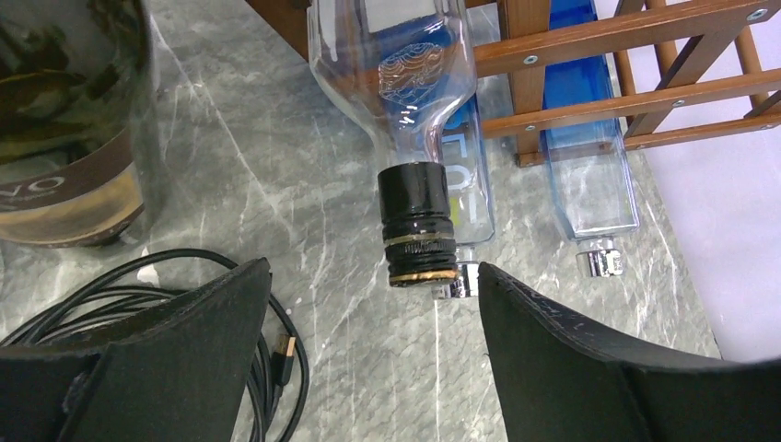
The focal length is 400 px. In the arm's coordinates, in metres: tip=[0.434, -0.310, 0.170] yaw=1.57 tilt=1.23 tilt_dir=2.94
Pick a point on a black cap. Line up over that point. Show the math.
Black cap: pixel (418, 235)
Where the gripper would land: (275, 302)
Error right in the image ~ 0.014 m
Error up in the image ~ 0.014 m
Image right, in the arm's axes = (cos(yaw), sin(yaw)) = (cos(1.57), sin(1.57)) = (0.001, 1.000)
Image up, in the arm's axes = (-sin(yaw), cos(yaw)) = (-1.000, 0.001)
Move = error right * image right + error up * image up = 0.014 * (0.001, 1.000) + 0.014 * (-1.000, 0.001) = (-0.014, 0.014) m
Goal = tip + move = (0.434, -0.310) + (-0.014, 0.014) = (0.420, -0.296) m
Length of the move = sqrt((-0.014)**2 + 0.014**2) = 0.01980 m
Lined up before the move (within 0.02 m)? 0.01980 < 0.02, so yes
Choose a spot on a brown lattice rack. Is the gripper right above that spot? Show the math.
Brown lattice rack: pixel (711, 22)
Where the gripper would land: (275, 302)
Error right in the image ~ 0.145 m
Error up in the image ~ 0.125 m
Image right, in the arm's axes = (cos(yaw), sin(yaw)) = (cos(1.57), sin(1.57)) = (0.001, 1.000)
Image up, in the arm's axes = (-sin(yaw), cos(yaw)) = (-1.000, 0.001)
Move = error right * image right + error up * image up = 0.145 * (0.001, 1.000) + 0.125 * (-1.000, 0.001) = (-0.125, 0.145) m
Goal = tip + move = (0.434, -0.310) + (-0.125, 0.145) = (0.309, -0.165) m
Length of the move = sqrt((-0.125)**2 + 0.145**2) = 0.191 m
Lined up (within 0.02 m)? 0.191 >= 0.02, so no
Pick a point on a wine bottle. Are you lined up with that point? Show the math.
Wine bottle: pixel (79, 149)
Where the gripper would land: (275, 302)
Error right in the image ~ -0.091 m
Error up in the image ~ 0.019 m
Image right, in the arm's axes = (cos(yaw), sin(yaw)) = (cos(1.57), sin(1.57)) = (0.001, 1.000)
Image up, in the arm's axes = (-sin(yaw), cos(yaw)) = (-1.000, 0.001)
Move = error right * image right + error up * image up = -0.091 * (0.001, 1.000) + 0.019 * (-1.000, 0.001) = (-0.019, -0.091) m
Goal = tip + move = (0.434, -0.310) + (-0.019, -0.091) = (0.415, -0.401) m
Length of the move = sqrt((-0.019)**2 + (-0.091)**2) = 0.093 m
Lined up (within 0.02 m)? 0.093 >= 0.02, so no
